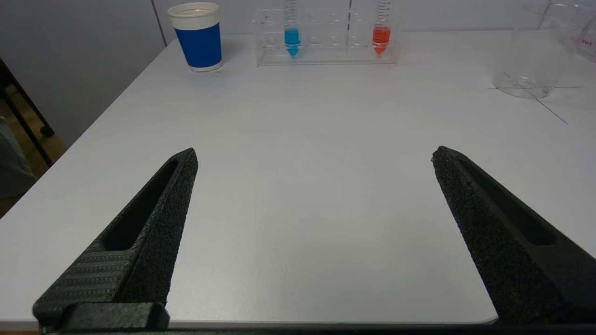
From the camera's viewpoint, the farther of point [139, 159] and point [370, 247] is point [139, 159].
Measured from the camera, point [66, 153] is 0.346 m away.
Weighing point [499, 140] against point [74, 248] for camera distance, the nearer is point [74, 248].
